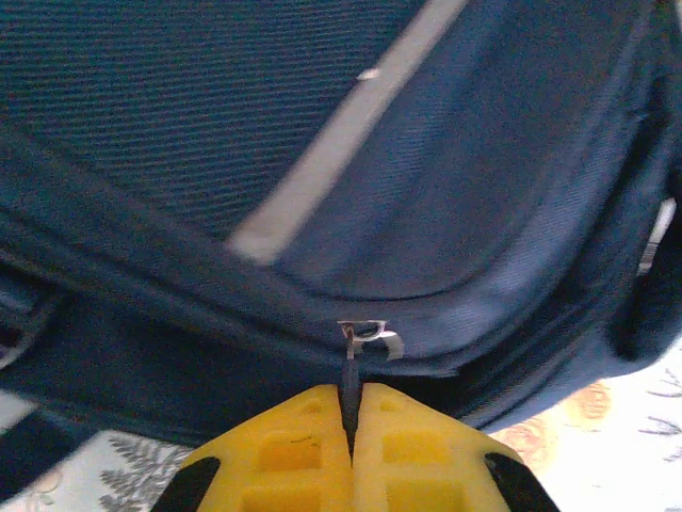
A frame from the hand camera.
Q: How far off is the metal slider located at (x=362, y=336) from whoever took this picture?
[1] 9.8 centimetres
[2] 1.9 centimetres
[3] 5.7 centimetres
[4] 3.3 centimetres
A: 1
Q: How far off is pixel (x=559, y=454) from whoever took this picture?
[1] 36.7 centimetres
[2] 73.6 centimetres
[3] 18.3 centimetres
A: 3
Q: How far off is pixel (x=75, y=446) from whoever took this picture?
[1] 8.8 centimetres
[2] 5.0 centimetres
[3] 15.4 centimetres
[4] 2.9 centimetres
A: 3
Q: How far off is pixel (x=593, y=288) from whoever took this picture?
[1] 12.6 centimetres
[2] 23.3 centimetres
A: 1
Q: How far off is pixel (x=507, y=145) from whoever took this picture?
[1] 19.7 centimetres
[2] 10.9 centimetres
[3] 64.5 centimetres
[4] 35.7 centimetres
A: 2
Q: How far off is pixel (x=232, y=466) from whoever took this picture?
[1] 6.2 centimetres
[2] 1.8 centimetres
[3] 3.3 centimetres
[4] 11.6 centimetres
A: 1
